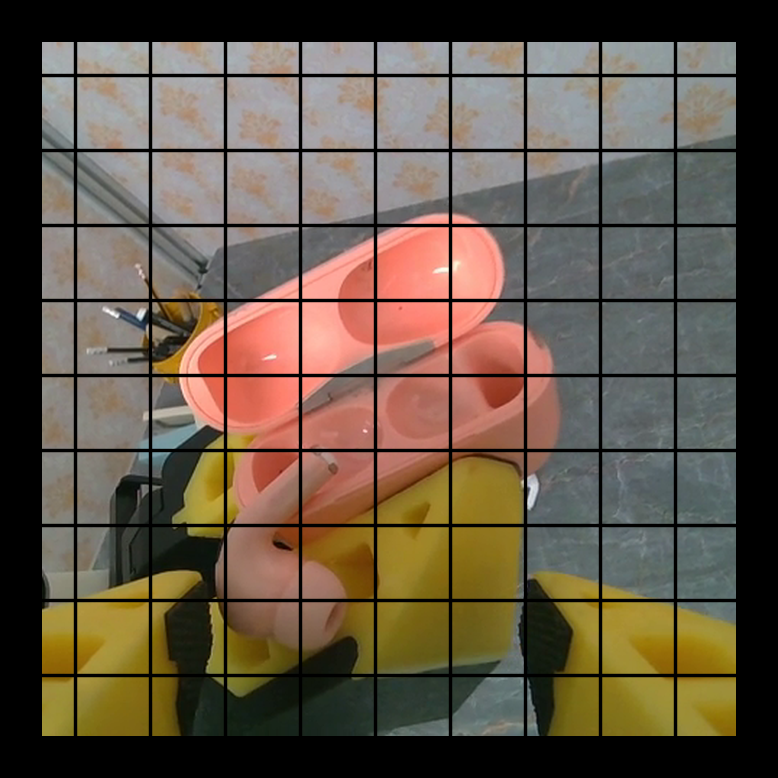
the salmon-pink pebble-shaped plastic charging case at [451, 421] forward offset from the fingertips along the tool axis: 0.6 in
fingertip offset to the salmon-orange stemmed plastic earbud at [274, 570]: 0.6 in left / 0.3 in up / 0.1 in back
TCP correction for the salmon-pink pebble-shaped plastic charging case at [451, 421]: 0.6 in right / 0.9 in up
